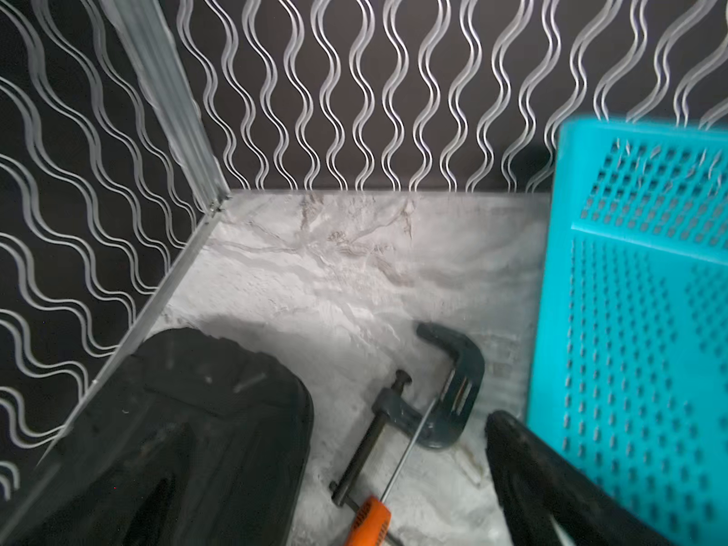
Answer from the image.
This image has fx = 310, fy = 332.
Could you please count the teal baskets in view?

There is one teal basket in view.

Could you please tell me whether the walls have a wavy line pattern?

Yes, they do.

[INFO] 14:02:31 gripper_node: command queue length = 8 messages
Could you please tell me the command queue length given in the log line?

8 messages

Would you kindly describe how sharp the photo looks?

The photo looks somewhat soft, with noticeable blur in places.

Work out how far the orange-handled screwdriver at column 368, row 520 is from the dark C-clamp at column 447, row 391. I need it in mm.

96 millimetres

